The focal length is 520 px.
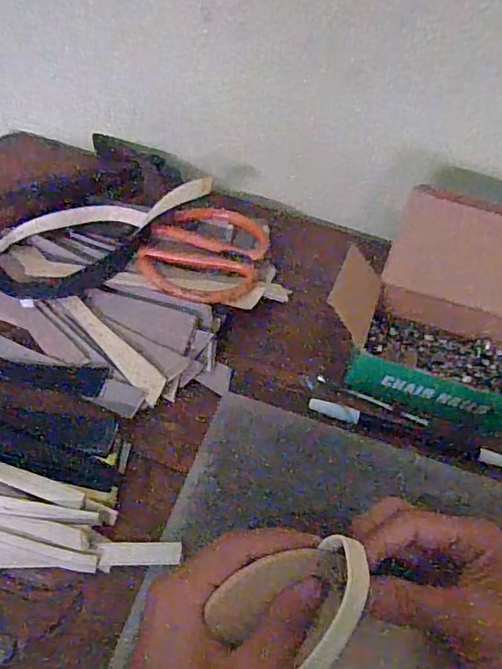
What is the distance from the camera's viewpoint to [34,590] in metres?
0.300

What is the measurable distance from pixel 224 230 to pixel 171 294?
0.326 ft

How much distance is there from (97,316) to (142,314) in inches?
1.35

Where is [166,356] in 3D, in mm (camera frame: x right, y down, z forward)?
(-63, 16, 382)

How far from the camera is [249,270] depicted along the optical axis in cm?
41.2

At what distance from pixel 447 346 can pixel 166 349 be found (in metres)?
0.219

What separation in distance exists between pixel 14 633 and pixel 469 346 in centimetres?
38.0

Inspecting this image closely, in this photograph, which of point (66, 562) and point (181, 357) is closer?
point (66, 562)

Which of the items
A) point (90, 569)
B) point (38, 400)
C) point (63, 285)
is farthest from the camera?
point (63, 285)

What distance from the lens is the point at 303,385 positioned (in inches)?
15.91

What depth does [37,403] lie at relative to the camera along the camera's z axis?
1.182 feet

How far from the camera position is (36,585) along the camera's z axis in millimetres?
302

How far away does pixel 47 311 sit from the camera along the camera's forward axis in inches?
15.43

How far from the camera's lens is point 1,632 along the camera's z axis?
0.934 ft

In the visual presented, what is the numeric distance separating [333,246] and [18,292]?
0.270 metres

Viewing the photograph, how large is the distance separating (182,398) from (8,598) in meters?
0.173

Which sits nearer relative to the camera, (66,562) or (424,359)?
(66,562)

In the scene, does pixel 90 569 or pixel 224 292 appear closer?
pixel 90 569

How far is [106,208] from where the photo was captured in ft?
1.413

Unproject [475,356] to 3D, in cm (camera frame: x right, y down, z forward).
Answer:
(17.0, 1.8, 41.8)

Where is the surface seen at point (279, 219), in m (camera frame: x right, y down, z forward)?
(0.024, -0.104, 0.502)

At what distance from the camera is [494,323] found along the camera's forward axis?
16.93 inches

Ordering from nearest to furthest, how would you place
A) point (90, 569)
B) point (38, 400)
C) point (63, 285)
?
point (90, 569), point (38, 400), point (63, 285)
